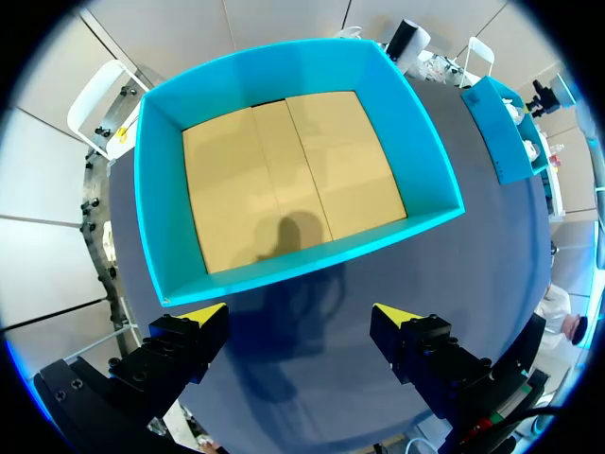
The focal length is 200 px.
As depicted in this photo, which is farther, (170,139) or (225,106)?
(225,106)

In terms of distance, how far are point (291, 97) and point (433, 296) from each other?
0.480 m

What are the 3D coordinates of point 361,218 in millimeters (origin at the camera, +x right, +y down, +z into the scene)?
(100, -22, 318)

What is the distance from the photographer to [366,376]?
31.3cm

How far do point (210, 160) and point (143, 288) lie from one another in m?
0.286

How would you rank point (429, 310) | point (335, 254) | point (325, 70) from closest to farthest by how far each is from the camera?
point (335, 254) → point (325, 70) → point (429, 310)

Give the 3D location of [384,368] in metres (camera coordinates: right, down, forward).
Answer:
(0.172, 0.283, 0.316)

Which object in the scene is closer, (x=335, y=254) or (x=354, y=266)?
(x=335, y=254)

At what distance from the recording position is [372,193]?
321 mm

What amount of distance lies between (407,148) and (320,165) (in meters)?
0.146

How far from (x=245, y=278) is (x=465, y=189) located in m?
0.484

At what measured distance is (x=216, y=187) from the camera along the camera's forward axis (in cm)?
30.8

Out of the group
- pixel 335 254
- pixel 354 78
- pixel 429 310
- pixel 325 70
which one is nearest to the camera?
pixel 335 254

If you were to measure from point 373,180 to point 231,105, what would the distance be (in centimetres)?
28.8

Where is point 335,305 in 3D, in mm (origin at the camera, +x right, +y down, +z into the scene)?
(57, 123, 316)

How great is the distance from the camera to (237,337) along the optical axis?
0.306 meters

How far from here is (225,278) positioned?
21.7 cm

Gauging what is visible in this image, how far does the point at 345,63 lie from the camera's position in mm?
242

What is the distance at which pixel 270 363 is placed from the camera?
1.005ft

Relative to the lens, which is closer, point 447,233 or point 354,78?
point 354,78

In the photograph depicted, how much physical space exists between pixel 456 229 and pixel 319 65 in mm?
413

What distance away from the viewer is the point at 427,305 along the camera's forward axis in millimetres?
324

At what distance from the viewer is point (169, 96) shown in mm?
202
